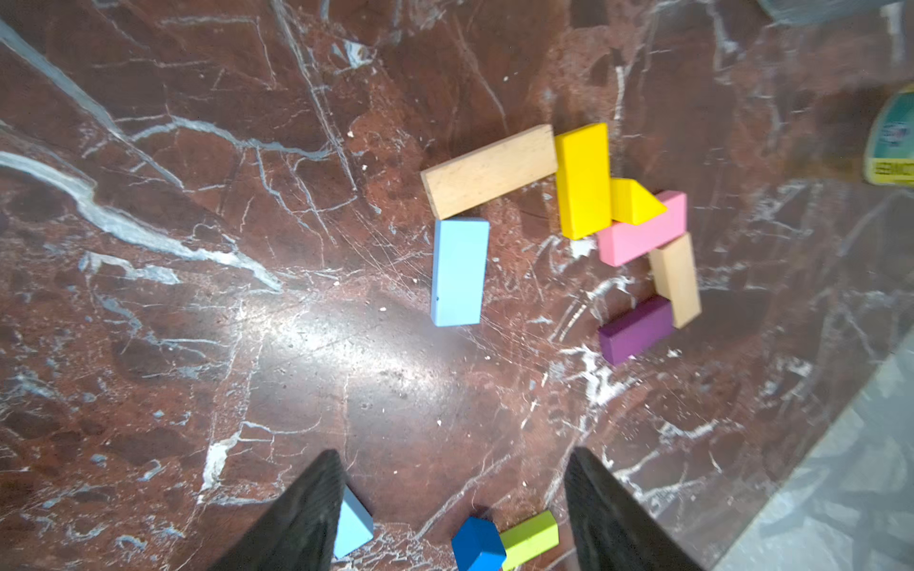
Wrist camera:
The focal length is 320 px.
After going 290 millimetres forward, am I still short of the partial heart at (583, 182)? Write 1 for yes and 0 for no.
0
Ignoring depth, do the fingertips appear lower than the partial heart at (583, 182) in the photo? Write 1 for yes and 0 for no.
1
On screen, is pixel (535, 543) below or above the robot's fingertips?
below
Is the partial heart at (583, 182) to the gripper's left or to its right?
right
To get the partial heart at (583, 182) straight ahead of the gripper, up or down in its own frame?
up
